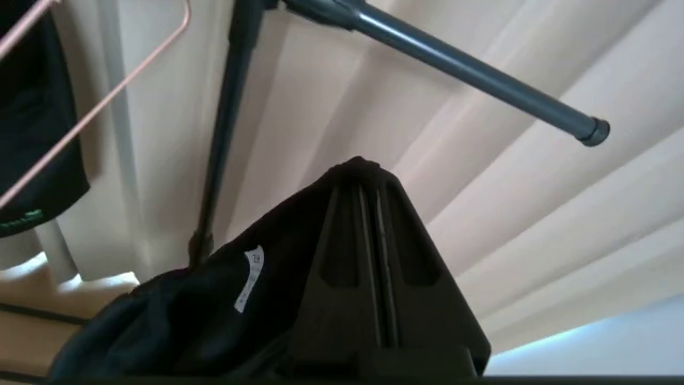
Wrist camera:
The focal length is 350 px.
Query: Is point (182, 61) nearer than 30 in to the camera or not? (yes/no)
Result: yes
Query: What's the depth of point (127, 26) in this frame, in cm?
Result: Its depth is about 40.8 cm.
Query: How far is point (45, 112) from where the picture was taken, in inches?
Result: I'd estimate 18.2 in.
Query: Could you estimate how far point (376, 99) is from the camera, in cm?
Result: Approximately 49.9 cm.
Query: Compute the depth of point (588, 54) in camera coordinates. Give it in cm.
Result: Point (588, 54) sits about 41.1 cm away.
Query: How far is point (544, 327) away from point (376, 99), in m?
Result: About 0.929 m apart.
